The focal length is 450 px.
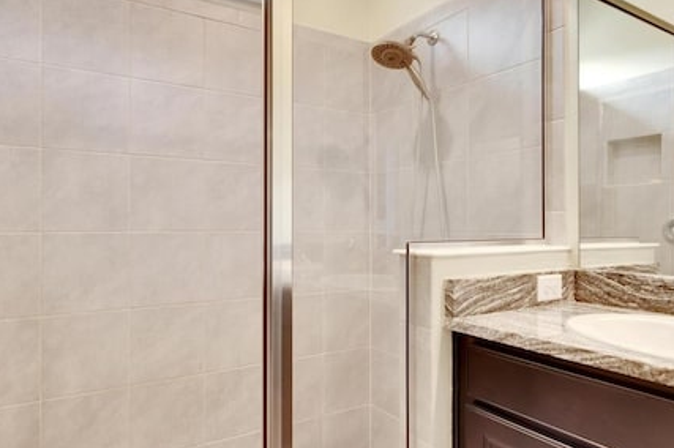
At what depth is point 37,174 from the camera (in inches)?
56.6

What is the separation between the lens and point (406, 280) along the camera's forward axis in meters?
1.24

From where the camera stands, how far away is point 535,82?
1516 mm

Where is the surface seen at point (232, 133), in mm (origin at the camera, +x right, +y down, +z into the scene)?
(-434, -374, 1819)

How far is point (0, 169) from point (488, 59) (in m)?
1.59

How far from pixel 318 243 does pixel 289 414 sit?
0.43 m

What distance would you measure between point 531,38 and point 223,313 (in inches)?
58.3

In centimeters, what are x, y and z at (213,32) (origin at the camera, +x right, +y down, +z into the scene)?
(-50, -77, 177)

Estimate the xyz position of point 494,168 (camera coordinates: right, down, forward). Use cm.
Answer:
(48, -17, 143)

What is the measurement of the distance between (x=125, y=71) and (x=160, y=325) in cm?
96

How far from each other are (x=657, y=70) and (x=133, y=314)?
1820mm

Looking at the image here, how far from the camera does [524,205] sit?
150 cm

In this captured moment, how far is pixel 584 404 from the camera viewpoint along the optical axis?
37.8 inches

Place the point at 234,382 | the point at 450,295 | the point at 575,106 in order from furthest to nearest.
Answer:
1. the point at 234,382
2. the point at 575,106
3. the point at 450,295

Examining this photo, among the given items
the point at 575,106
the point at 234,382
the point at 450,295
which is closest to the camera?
the point at 450,295

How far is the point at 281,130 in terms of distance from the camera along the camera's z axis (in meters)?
1.09

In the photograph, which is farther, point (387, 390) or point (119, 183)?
point (119, 183)

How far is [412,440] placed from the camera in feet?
4.14

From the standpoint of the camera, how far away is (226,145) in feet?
5.92

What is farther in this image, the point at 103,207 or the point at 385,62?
the point at 103,207

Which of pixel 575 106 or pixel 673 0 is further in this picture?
pixel 575 106

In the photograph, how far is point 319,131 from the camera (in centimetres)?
115

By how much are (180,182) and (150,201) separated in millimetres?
136
